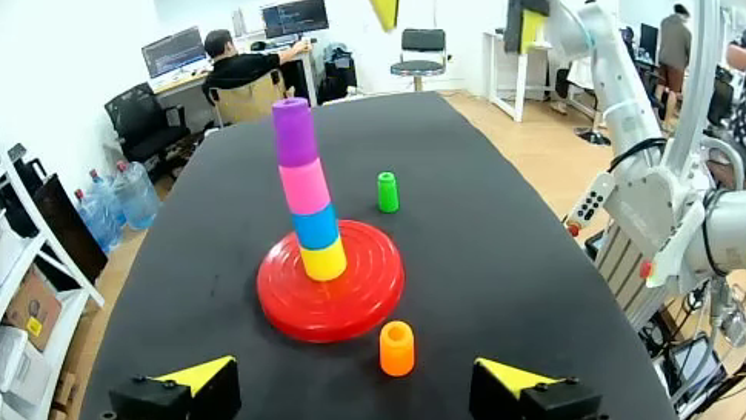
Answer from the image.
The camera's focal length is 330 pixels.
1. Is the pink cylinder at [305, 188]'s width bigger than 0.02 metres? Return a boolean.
True
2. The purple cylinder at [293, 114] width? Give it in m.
0.030 metres.
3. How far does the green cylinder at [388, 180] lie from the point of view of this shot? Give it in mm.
439 millimetres.
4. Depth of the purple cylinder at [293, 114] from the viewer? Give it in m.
0.241 metres.
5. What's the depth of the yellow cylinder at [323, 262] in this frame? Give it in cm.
34.1 centimetres.
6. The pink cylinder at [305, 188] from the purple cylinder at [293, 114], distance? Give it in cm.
6.9 centimetres.
